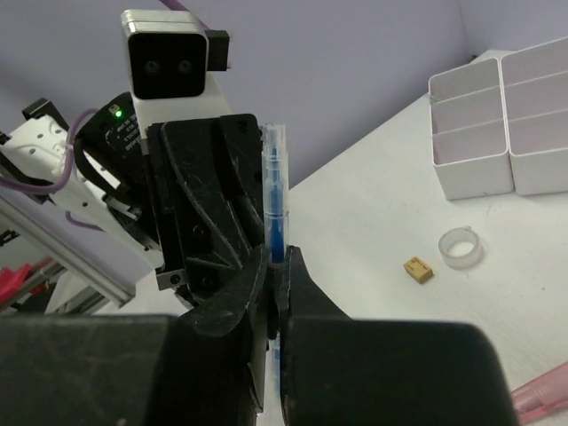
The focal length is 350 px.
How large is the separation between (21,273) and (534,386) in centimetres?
150.7

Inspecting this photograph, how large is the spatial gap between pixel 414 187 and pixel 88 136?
489 millimetres

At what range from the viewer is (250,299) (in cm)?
8.7

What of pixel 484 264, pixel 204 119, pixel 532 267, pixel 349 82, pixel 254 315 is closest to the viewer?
pixel 254 315

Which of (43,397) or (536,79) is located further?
(536,79)

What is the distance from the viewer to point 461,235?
46.1cm

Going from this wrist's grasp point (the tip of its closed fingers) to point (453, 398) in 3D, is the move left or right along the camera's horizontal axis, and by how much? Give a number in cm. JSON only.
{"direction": "right", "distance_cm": 2.0}

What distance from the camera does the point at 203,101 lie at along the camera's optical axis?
0.210 m

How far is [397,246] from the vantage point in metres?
0.513

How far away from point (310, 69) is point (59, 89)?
0.468 m

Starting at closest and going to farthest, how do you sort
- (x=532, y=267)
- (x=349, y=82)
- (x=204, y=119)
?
(x=204, y=119) → (x=532, y=267) → (x=349, y=82)

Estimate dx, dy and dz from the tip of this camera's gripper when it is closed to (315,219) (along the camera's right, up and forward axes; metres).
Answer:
(0.051, 0.002, 0.511)

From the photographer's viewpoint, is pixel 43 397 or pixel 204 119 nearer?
pixel 43 397

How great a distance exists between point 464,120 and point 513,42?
1.187 feet

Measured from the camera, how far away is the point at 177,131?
18.3 cm

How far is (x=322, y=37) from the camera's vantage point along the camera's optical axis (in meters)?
0.712

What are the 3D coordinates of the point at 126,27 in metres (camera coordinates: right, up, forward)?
(-0.083, 0.091, 0.173)

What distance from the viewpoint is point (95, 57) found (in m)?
0.593

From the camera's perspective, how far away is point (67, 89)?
1.967 feet

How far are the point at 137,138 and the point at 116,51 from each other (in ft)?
1.506

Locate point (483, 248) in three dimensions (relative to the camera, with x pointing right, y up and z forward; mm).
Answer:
(244, -48, 440)

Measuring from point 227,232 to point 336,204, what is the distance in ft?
1.666

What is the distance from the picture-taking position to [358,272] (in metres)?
0.513

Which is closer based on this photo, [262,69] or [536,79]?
[536,79]

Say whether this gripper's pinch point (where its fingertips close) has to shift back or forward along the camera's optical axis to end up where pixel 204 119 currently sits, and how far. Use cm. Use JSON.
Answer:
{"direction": "forward", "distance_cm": 4.5}

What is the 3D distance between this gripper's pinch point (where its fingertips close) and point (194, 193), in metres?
0.056

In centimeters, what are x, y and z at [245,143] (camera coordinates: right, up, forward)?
(-2.6, 3.8, 19.6)
